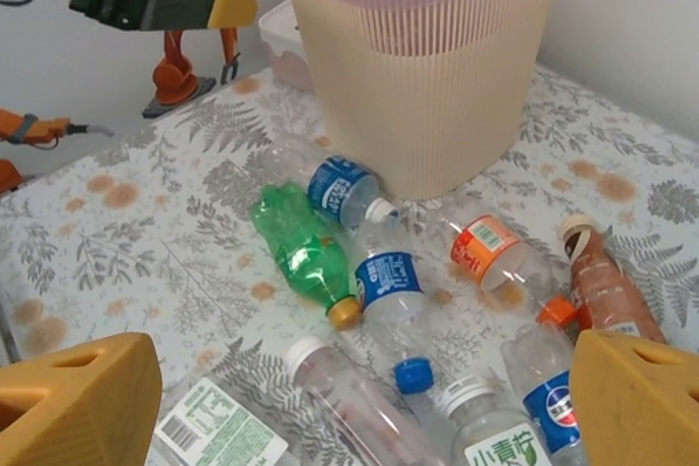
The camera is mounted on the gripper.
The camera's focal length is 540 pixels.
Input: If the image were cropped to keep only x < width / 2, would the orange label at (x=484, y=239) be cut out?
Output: Yes
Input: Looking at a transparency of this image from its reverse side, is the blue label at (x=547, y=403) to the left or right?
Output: Left
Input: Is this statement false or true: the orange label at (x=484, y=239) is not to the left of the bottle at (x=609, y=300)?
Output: False
